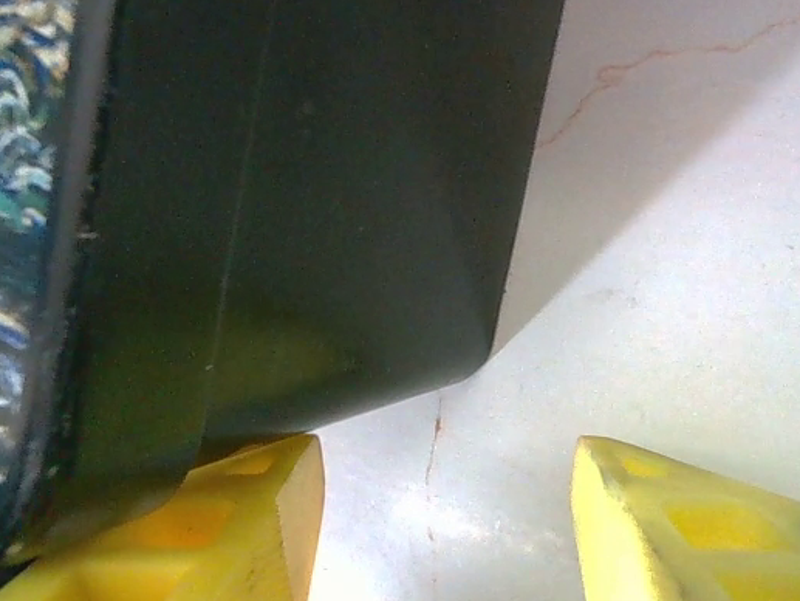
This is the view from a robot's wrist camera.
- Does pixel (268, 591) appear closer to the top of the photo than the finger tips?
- no
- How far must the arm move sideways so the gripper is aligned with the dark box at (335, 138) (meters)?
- left: 0.013 m
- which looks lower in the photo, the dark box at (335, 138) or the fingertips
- the fingertips
